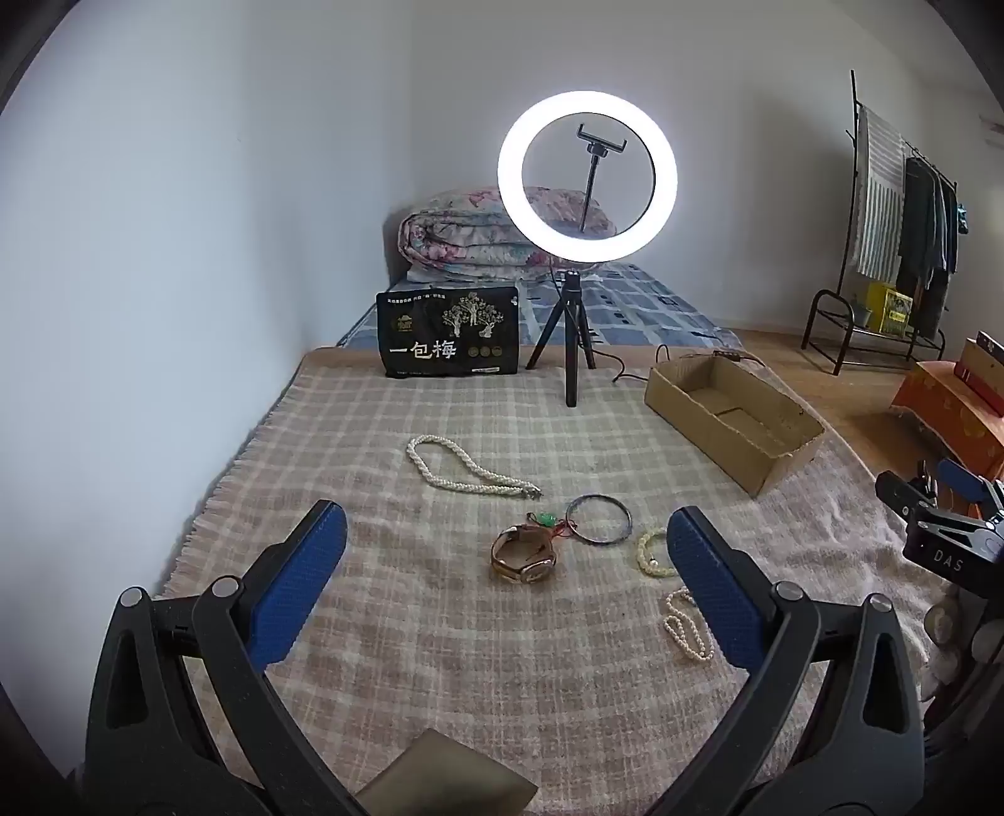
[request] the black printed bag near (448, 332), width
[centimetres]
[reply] 15.0 cm
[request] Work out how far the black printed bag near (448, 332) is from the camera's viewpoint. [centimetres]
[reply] 62.7 cm
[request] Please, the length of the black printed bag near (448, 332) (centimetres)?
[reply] 23.6 cm
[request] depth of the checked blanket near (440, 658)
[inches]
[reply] 10.0 in
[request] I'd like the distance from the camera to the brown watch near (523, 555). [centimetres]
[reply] 34.7 cm
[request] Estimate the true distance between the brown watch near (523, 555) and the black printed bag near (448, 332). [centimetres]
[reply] 39.5 cm
